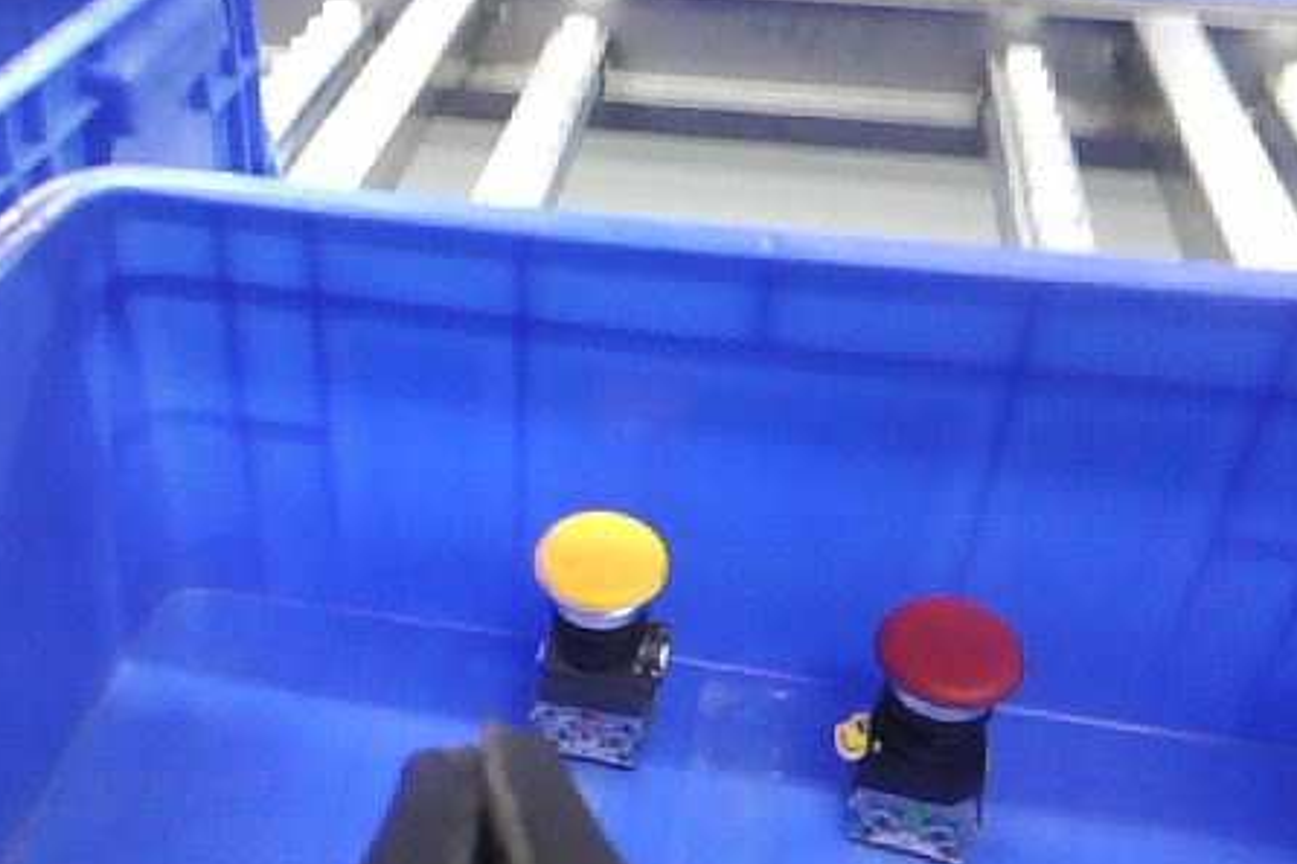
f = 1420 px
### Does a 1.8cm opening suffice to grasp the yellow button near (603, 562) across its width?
no

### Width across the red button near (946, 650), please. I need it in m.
approximately 0.035m

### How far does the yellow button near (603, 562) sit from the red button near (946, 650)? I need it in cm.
approximately 9.1cm

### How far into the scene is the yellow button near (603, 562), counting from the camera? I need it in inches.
approximately 15.4in

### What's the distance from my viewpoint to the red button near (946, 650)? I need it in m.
approximately 0.367m

